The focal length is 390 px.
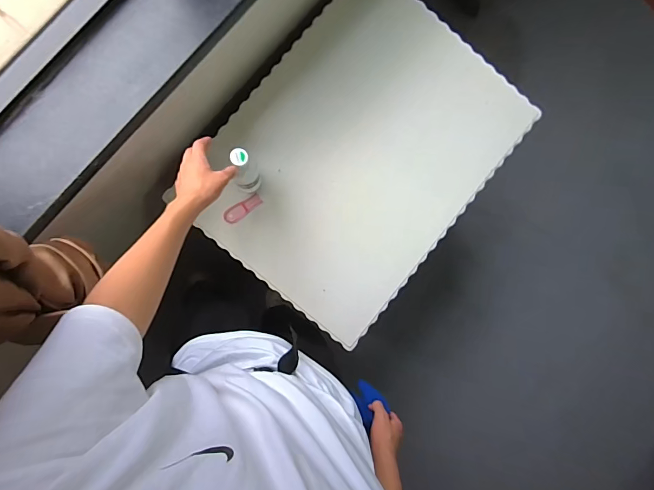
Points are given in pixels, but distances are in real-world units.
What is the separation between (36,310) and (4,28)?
0.475 m

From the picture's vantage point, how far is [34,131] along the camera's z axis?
0.580m

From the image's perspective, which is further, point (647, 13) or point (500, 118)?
point (647, 13)

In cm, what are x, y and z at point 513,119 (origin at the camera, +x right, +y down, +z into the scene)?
(45.8, -30.9, 98.0)

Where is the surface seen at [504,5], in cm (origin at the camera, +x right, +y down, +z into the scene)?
(68.8, -92.9, 154.1)

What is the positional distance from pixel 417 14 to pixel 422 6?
0.033 metres

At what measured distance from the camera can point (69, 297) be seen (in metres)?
0.504

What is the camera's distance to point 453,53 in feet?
3.099

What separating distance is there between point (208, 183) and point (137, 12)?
0.296 meters

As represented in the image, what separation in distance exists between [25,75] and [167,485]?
62.8 cm

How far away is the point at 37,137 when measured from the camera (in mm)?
581

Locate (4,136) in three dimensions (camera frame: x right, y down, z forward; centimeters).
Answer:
(-50.0, -16.8, 57.3)

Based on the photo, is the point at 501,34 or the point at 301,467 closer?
the point at 301,467

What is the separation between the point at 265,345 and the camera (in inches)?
25.53

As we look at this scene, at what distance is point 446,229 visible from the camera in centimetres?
96.9

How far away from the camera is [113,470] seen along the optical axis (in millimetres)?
255

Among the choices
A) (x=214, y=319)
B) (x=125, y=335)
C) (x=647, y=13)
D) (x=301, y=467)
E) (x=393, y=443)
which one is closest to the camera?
(x=301, y=467)

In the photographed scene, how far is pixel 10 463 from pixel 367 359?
183.7cm

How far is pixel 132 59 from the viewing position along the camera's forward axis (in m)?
0.602

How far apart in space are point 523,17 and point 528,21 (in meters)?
0.025

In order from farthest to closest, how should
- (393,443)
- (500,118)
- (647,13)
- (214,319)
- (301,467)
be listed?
(647,13) > (500,118) > (214,319) > (393,443) > (301,467)

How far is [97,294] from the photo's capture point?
42.4cm

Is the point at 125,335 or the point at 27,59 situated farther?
the point at 27,59
